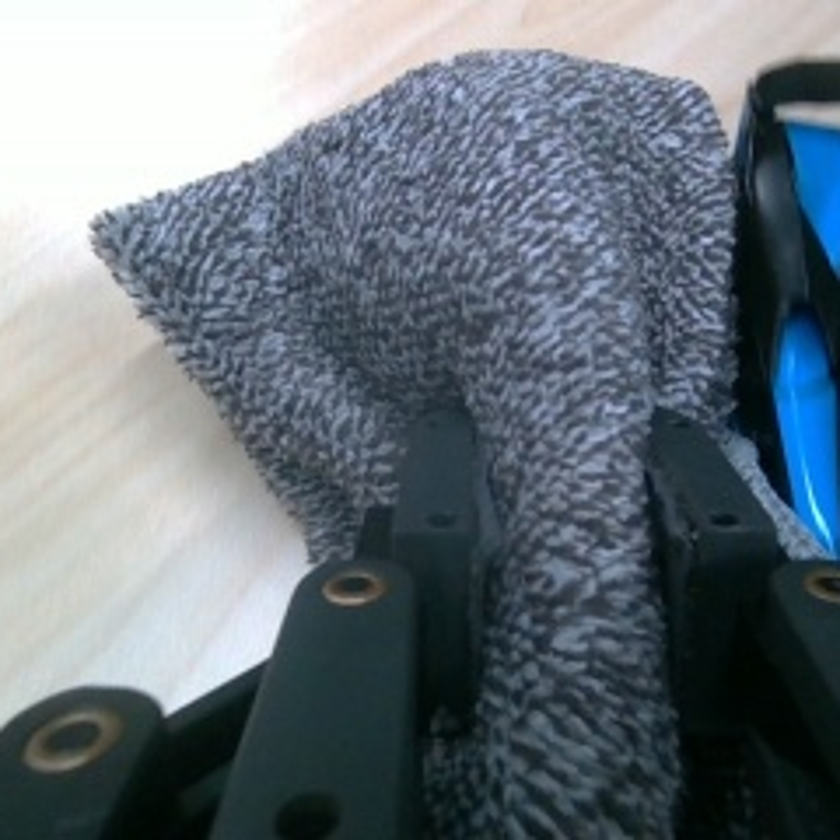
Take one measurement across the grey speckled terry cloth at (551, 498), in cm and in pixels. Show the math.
Real span ≈ 8.4 cm
Opposite edges: (370, 103), (677, 771)
Span in the image = √((677 − 370)² + (771 − 103)²) = 735 px
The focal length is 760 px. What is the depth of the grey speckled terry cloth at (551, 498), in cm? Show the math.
Distance = focal length × real span ÷ span in the image = 760 × 8.4 ÷ 735 = 8.7 cm
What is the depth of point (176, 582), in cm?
11.7
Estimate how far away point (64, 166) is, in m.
0.151
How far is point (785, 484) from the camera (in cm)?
10.9
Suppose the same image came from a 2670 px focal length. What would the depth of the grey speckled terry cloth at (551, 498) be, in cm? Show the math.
Distance = focal length × real span ÷ span in the image = 2670 × 8.4 ÷ 735 = 30.5 cm
